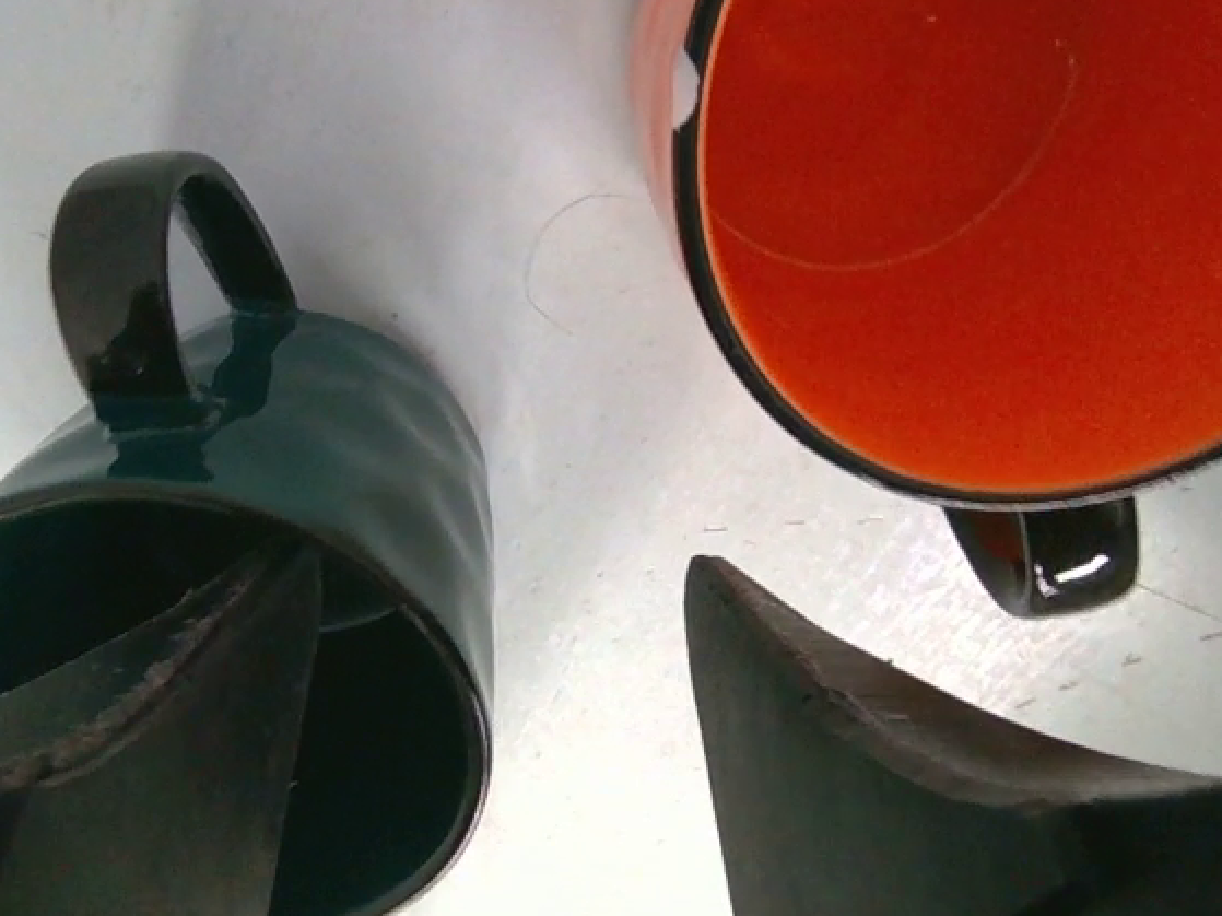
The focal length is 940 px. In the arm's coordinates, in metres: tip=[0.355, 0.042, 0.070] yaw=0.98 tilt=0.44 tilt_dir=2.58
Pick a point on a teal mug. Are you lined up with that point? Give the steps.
Teal mug: pixel (320, 440)
Going straight down, the gripper lands at: (497, 576)
Offset right in the picture ≈ -0.025 m
Offset up in the picture ≈ 0.025 m
Picture right, in the arm's axes = (cos(yaw), sin(yaw)) = (cos(0.98), sin(0.98)) = (0.557, 0.830)
Picture up, in the arm's axes = (-sin(yaw), cos(yaw)) = (-0.830, 0.557)
Move = offset right × picture right + offset up × picture up = -0.025 × (0.557, 0.830) + 0.025 × (-0.830, 0.557) = (-0.035, -0.007) m
Goal = tip + move = (0.355, 0.042) + (-0.035, -0.007) = (0.320, 0.035) m
Distance to move = √((-0.035)² + (-0.007)²) = 0.036 m
Lined up (within 0.02 m)? 0.036 ≥ 0.02, so no
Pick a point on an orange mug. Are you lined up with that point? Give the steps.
Orange mug: pixel (1019, 200)
Going straight down, the gripper lands at: (497, 576)
Offset right in the picture ≈ 0.093 m
Offset up in the picture ≈ 0.050 m
Picture right, in the arm's axes = (cos(yaw), sin(yaw)) = (cos(0.98), sin(0.98)) = (0.557, 0.830)
Picture up, in the arm's axes = (-sin(yaw), cos(yaw)) = (-0.830, 0.557)
Move = offset right × picture right + offset up × picture up = 0.093 × (0.557, 0.830) + 0.050 × (-0.830, 0.557) = (0.010, 0.105) m
Goal = tip + move = (0.355, 0.042) + (0.010, 0.105) = (0.365, 0.147) m
Distance to move = √(0.010² + 0.105²) = 0.105 m
Lined up (within 0.02 m)? 0.105 ≥ 0.02, so no
